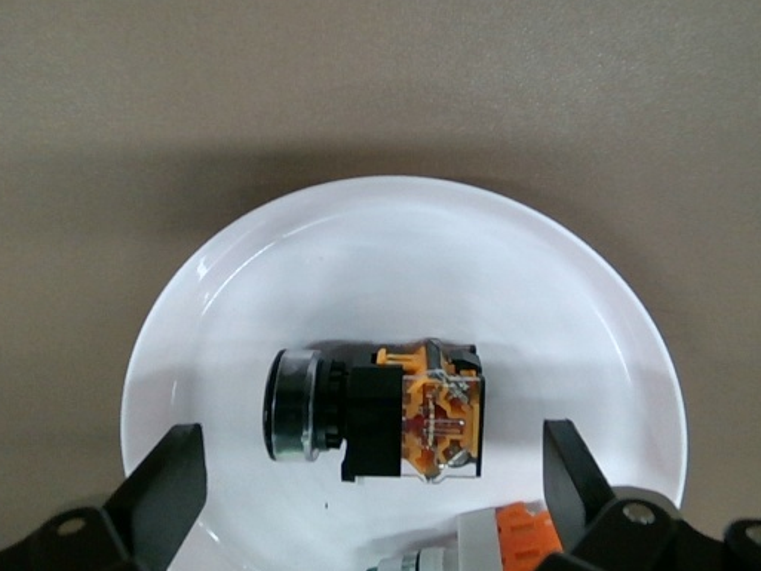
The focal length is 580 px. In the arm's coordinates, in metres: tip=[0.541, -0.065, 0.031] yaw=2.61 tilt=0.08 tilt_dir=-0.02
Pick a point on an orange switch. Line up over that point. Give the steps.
Orange switch: pixel (379, 411)
Going straight down, the gripper lands at: (377, 417)
Gap right in the image ≈ 0.000 m
Gap up in the image ≈ 0.001 m
Image right, in the arm's axes = (cos(yaw), sin(yaw)) = (cos(2.61), sin(2.61)) = (-0.862, 0.507)
Image up, in the arm's axes = (-sin(yaw), cos(yaw)) = (-0.507, -0.862)
Move = gap right * image right + gap up * image up = 0.000 * (-0.862, 0.507) + 0.001 * (-0.507, -0.862) = (-0.001, -0.001) m
Goal = tip + move = (0.541, -0.065) + (-0.001, -0.001) = (0.540, -0.066) m
Distance to move = sqrt((-0.001)^2 + (-0.001)^2) = 0.001 m
Already lined up (within 0.02 m)? 0.001 < 0.02, so yes
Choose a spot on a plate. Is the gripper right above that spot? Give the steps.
Plate: pixel (379, 236)
Going straight down, the gripper lands at: (377, 417)
Gap right in the image ≈ -0.001 m
Gap up in the image ≈ 0.051 m
Image right, in the arm's axes = (cos(yaw), sin(yaw)) = (cos(2.61), sin(2.61)) = (-0.862, 0.507)
Image up, in the arm's axes = (-sin(yaw), cos(yaw)) = (-0.507, -0.862)
Move = gap right * image right + gap up * image up = -0.001 * (-0.862, 0.507) + 0.051 * (-0.507, -0.862) = (-0.025, -0.044) m
Goal = tip + move = (0.541, -0.065) + (-0.025, -0.044) = (0.516, -0.109) m
Distance to move = sqrt((-0.025)^2 + (-0.044)^2) = 0.051 m
Lined up (within 0.02 m)? 0.051 >= 0.02, so no
